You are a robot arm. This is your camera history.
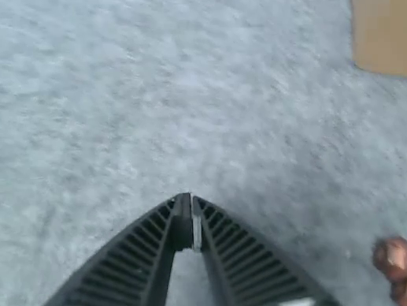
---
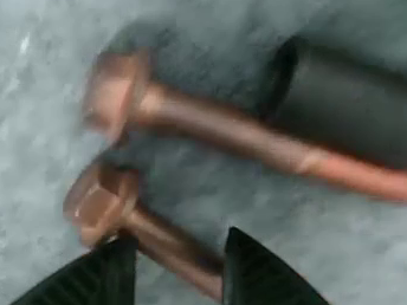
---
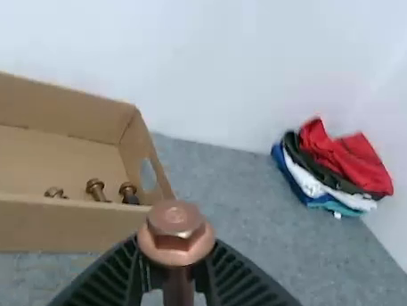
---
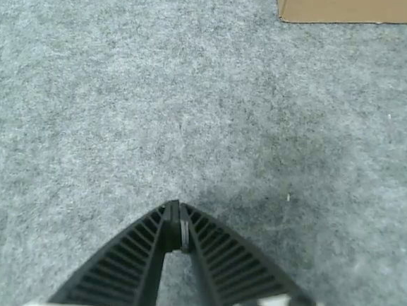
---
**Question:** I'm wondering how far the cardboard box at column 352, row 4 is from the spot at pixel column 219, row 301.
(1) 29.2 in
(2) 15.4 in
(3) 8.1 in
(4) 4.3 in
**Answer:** 3

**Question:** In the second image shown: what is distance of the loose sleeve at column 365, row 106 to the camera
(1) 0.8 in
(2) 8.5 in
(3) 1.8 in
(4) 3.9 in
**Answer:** 4

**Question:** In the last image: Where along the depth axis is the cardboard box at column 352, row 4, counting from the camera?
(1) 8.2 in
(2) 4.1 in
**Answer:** 1

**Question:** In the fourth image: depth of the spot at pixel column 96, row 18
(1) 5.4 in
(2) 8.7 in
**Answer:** 2

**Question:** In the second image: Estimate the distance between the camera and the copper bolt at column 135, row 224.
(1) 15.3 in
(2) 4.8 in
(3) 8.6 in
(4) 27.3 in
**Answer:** 2

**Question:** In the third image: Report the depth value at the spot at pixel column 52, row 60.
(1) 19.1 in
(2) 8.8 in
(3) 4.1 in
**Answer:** 1

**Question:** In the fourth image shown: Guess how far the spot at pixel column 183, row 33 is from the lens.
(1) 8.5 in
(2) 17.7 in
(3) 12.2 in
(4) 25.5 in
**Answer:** 1

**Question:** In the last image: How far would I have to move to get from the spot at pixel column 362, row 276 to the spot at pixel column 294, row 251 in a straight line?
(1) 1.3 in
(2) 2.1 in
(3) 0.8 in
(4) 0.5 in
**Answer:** 1

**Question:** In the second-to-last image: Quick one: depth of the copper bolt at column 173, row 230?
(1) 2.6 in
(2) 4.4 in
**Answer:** 2

